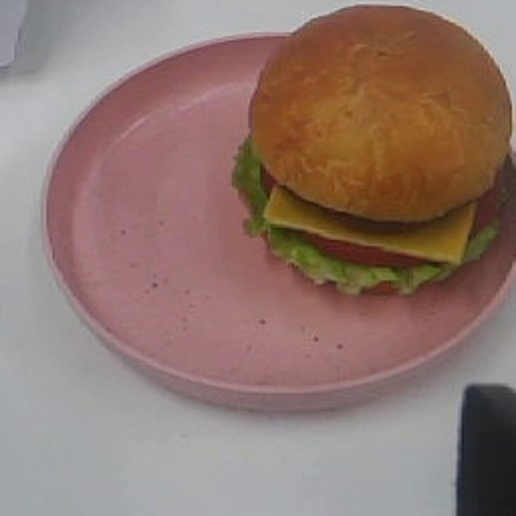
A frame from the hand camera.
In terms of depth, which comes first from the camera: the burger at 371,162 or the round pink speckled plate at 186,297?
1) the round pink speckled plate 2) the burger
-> 2)
